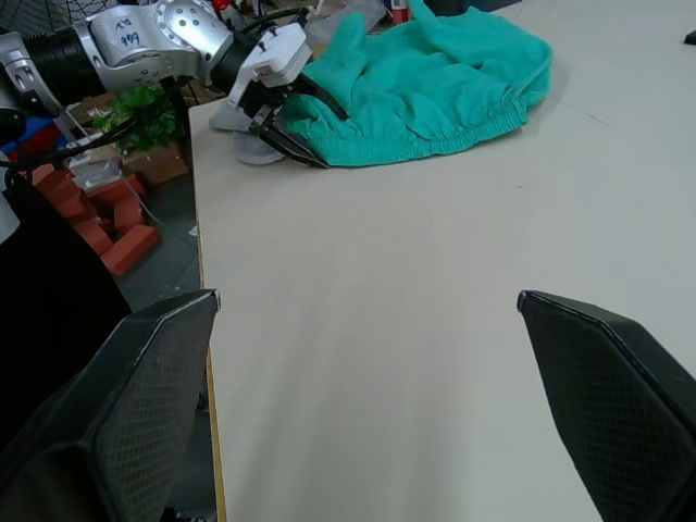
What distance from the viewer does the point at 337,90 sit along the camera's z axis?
455 mm

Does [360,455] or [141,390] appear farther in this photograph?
[360,455]

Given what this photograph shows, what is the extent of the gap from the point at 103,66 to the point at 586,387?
42.7 cm

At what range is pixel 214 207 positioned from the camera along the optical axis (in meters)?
0.448

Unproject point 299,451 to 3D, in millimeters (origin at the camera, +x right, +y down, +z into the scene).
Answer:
(-26, 103, 226)

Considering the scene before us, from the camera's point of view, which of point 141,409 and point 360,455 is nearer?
point 141,409

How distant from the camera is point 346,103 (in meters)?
0.446

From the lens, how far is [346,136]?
1.366 ft

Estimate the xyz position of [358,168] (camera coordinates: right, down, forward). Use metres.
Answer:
(0.010, -0.091, 0.428)

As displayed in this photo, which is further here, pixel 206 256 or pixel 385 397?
pixel 206 256

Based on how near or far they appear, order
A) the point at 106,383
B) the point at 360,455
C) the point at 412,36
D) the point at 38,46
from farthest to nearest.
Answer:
the point at 412,36 > the point at 38,46 > the point at 360,455 > the point at 106,383

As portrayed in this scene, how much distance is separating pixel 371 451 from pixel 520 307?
0.465 ft

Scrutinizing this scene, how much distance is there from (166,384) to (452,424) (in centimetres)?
17.7

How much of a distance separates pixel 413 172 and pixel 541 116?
13.6 cm

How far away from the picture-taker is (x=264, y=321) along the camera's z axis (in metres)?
0.304

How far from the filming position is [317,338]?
0.279 metres

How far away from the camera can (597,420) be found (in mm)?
72

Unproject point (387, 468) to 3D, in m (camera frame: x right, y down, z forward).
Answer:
(0.019, 0.103, 0.208)

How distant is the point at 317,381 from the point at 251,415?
0.043 metres

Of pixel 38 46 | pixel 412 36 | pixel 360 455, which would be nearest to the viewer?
pixel 360 455

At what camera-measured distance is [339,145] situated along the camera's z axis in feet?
1.369

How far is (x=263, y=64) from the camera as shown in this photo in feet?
1.186

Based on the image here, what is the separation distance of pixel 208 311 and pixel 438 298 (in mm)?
199
